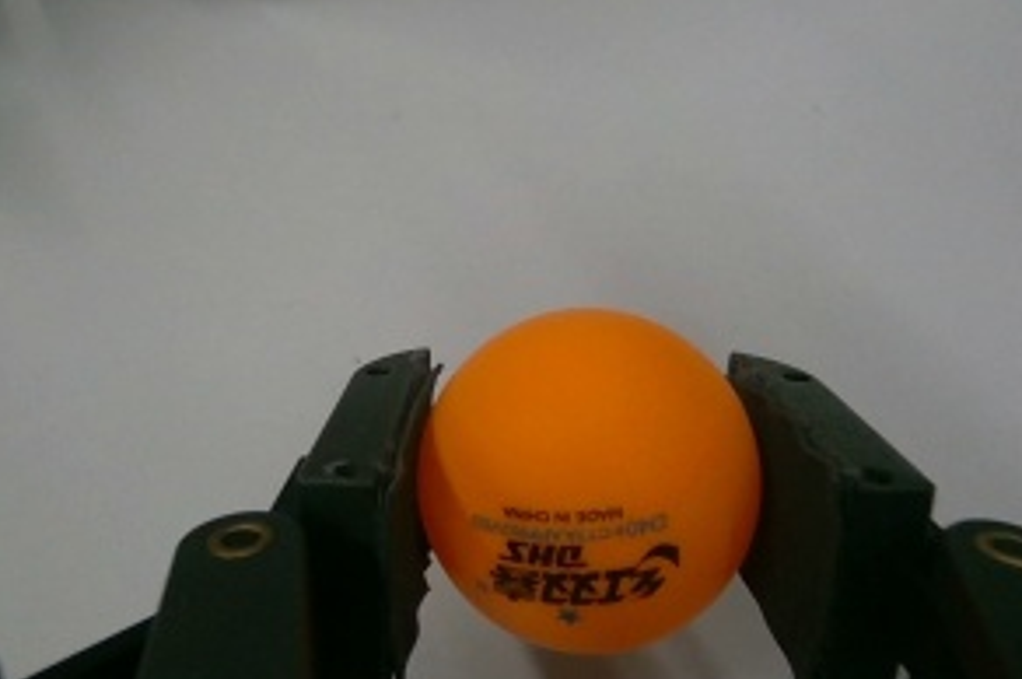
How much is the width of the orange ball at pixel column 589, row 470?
31 mm

